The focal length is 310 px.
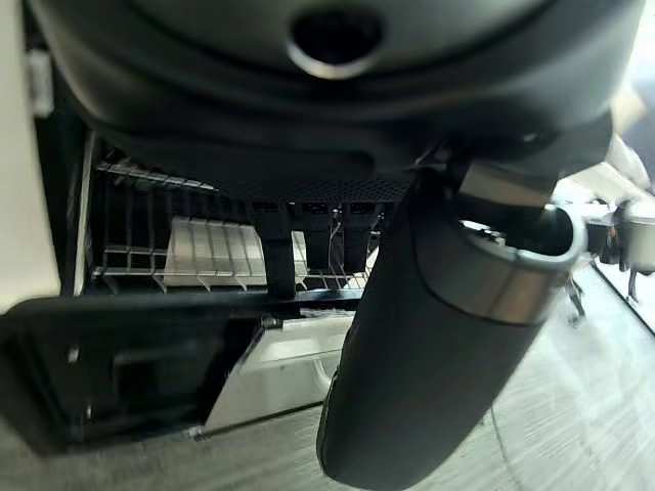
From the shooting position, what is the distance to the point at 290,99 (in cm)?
4.8

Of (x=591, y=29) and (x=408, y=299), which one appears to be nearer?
(x=591, y=29)

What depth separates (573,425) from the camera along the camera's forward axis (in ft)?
3.530

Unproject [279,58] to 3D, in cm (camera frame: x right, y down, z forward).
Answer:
(-0.9, -2.8, 4.3)

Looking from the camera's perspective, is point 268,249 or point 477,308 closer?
point 477,308

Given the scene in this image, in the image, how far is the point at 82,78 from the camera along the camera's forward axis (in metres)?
0.046

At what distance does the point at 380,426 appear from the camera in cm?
8.0

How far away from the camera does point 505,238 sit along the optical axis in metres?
0.066

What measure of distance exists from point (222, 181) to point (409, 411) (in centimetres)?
7.0

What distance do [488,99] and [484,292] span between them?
3.3cm

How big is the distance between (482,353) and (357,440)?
4.5 centimetres

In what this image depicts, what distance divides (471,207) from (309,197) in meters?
0.039

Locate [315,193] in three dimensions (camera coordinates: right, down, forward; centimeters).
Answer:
(-0.7, -1.6, 7.6)

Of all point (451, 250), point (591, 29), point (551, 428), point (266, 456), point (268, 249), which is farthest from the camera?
point (551, 428)

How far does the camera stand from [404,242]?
0.215ft

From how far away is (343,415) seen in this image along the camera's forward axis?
0.287 feet

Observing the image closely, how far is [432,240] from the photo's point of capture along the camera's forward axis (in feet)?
0.200

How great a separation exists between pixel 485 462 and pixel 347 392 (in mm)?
975

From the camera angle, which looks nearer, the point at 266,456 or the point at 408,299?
the point at 408,299

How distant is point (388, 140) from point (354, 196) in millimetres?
29

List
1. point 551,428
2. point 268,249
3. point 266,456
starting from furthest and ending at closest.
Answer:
1. point 551,428
2. point 266,456
3. point 268,249

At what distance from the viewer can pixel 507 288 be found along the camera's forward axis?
58 millimetres

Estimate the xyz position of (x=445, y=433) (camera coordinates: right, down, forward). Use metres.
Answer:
(0.026, 0.045, 0.079)
